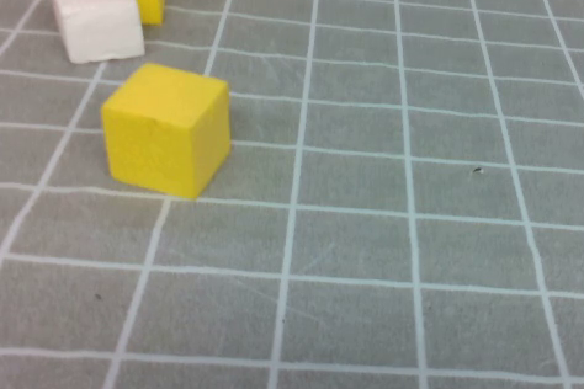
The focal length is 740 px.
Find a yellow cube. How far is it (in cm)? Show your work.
Position in the image: (165, 121)
Edges: (102, 113), (230, 145)
Span in the image = √((230 - 102)² + (145 - 113)²) = 132 px
Real span ≈ 5.4 cm
Depth = focal length × real span / span in the image = 740 × 5.4 / 132 = 30.3 cm
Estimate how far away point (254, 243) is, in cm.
28.4
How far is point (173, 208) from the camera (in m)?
0.293
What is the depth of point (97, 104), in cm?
33.9
